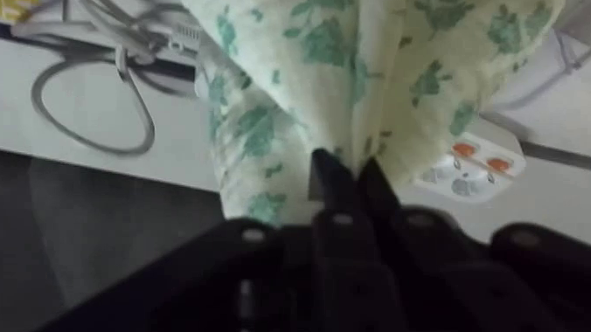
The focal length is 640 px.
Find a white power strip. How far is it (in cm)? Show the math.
Position in the image: (477, 169)
Edge pixels: (448, 197), (511, 133)
Apparent size = √((511 − 448)² + (197 − 133)²) = 90 px
Physical size ≈ 8.4 cm
Depth = focal length × physical size ÷ apparent size = 640 × 8.4 ÷ 90 = 59.7 cm
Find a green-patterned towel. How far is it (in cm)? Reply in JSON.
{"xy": [372, 10], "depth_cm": 15.9}
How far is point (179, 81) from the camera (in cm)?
57.0
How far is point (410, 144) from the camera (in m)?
0.165
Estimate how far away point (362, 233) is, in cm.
12.2
